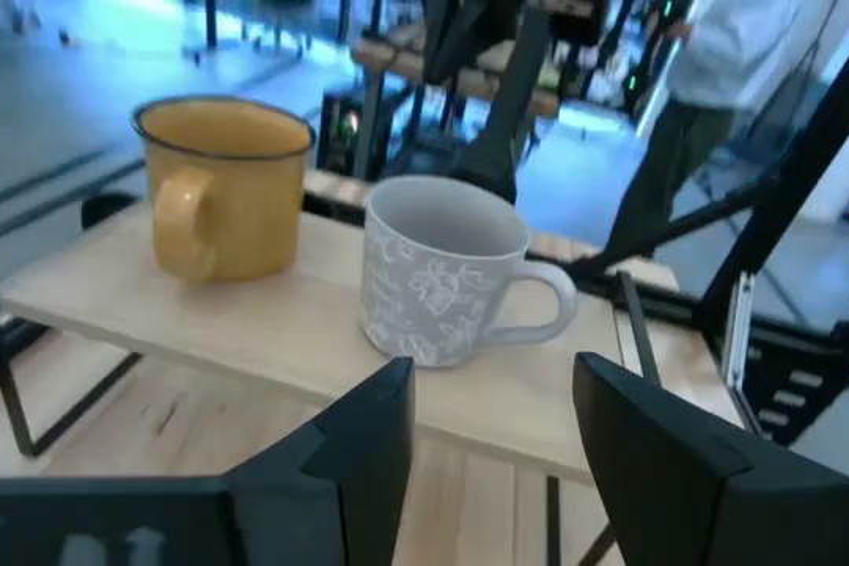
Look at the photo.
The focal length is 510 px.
The physical width of the grey mug near (450, 268) comes out to 11.5 centimetres.
The camera is separated from the yellow mug near (219, 184) by 30.0 centimetres.
The grey mug near (450, 268) is at a depth of 27.3 centimetres.
